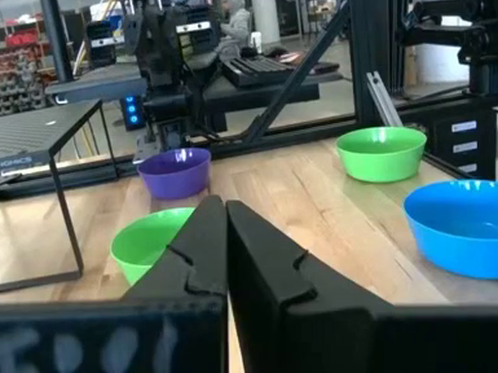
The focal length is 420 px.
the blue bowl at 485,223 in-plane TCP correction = Right by 277 millimetres, down by 156 millimetres.
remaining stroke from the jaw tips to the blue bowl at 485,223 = 259 millimetres.
